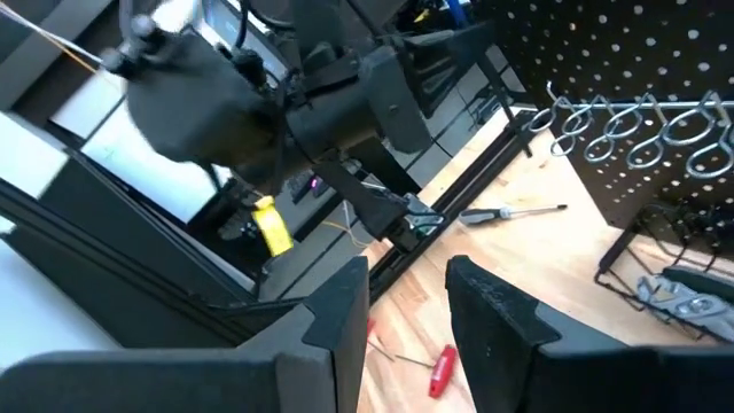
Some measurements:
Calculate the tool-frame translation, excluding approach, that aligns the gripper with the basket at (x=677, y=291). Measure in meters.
Right 0.30 meters; down 0.16 meters.
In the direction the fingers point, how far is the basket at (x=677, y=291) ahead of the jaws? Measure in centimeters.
22 centimeters.
